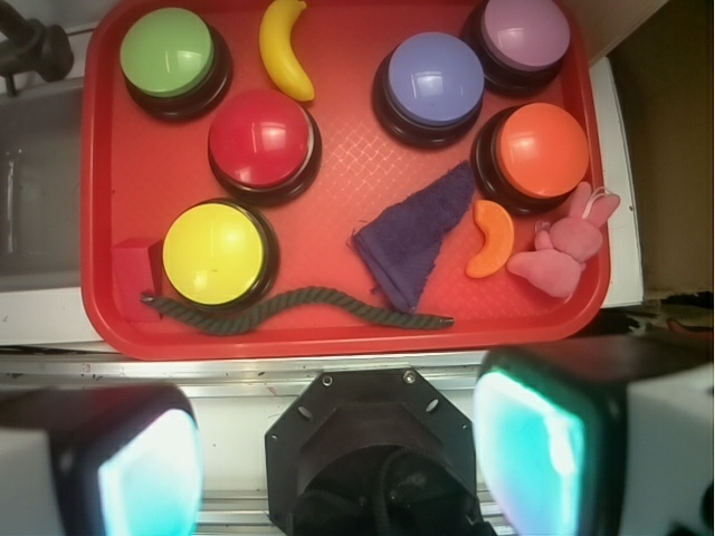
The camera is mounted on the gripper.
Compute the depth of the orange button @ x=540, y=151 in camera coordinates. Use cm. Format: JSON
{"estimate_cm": 25.9}
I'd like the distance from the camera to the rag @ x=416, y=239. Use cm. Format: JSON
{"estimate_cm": 27.5}
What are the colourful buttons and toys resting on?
They are resting on a red tray with raised edges, set beside a grey sink.
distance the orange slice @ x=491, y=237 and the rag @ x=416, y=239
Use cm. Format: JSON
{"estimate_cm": 5.9}
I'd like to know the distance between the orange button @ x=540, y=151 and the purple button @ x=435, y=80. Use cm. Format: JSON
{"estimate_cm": 9.1}
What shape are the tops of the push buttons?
Round and slightly domed
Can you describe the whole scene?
A red tray holds six push buttons with black bases and green, red, yellow, blue, purple and orange tops. Around them are a yellow banana, a dark green rope, a folded purple cloth, a curved orange piece, a pink plush bunny and a red block. A sink is partly visible on the left, and the gripper's two blurry fingers show at the bottom.
